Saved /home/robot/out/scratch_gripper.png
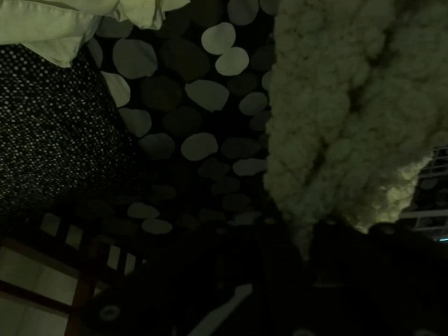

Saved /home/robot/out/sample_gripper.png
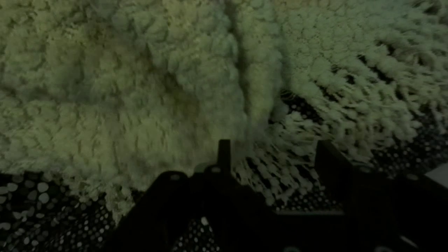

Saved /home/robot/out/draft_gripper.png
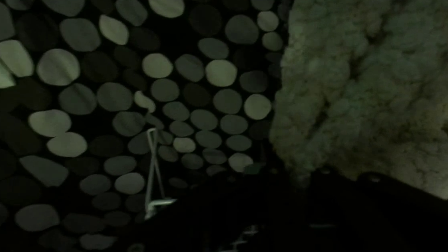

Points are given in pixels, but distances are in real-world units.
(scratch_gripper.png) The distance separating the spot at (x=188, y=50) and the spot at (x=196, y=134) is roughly 8.0 in.
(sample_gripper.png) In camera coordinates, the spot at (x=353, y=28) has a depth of 10.7 in.
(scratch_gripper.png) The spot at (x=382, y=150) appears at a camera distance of 4.7 in.
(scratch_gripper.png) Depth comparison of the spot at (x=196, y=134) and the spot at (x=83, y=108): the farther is the spot at (x=196, y=134).
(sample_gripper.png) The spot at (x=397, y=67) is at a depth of 10.7 in.
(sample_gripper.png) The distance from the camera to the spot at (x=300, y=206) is 10.8 in.
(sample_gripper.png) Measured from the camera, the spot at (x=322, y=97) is 10.2 in away.
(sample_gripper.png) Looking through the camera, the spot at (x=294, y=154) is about 10.3 in away.
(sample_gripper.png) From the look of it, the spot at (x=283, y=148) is 10.3 in from the camera.
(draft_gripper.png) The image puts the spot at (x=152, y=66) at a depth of 17.0 in.
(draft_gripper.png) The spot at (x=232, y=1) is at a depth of 14.5 in.
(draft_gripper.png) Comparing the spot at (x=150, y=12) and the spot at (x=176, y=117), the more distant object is the spot at (x=176, y=117).
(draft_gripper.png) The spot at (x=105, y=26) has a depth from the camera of 15.4 in.
